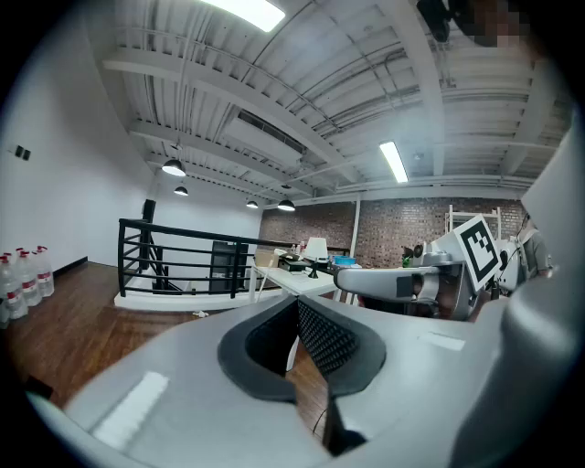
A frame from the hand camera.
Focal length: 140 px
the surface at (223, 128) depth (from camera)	227 centimetres
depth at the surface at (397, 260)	274 centimetres
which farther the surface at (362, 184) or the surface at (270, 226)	the surface at (270, 226)
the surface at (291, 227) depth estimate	584 centimetres
